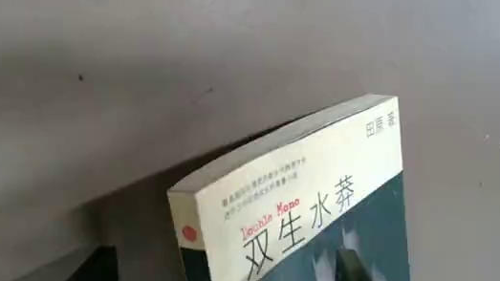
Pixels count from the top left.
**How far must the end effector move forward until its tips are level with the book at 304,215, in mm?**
Approx. 19 millimeters.

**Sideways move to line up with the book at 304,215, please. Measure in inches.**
Roughly 1.3 inches to the right for the book at 304,215.

